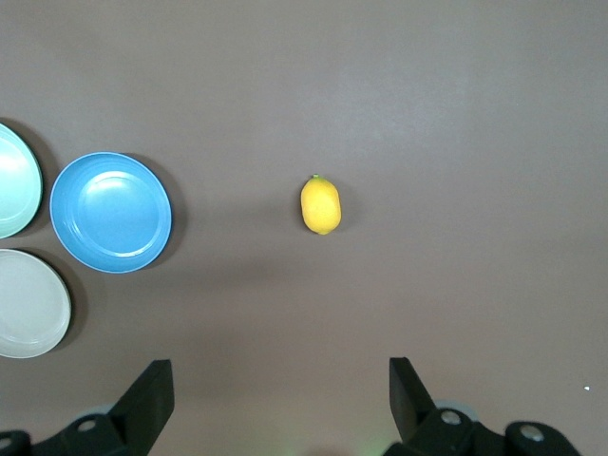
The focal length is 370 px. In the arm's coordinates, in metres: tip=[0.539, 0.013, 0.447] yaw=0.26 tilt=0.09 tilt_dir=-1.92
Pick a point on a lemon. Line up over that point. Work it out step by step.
Lemon: at (321, 213)
Where the gripper would land: (309, 219)
Error right in the picture ≈ 0.018 m
Error up in the picture ≈ 0.011 m
Picture right, in the arm's axes = (cos(yaw), sin(yaw)) = (cos(0.26), sin(0.26)) = (0.966, 0.257)
Picture up, in the arm's axes = (-sin(yaw), cos(yaw)) = (-0.257, 0.966)
Move = error right × picture right + error up × picture up = 0.018 × (0.966, 0.257) + 0.011 × (-0.257, 0.966) = (0.015, 0.015) m
Target = tip + move = (0.539, 0.013) + (0.015, 0.015) = (0.554, 0.028) m
Length of the move = √(0.015² + 0.015²) = 0.021 m
Already lined up (within 0.02 m)? 0.021 ≥ 0.02, so no
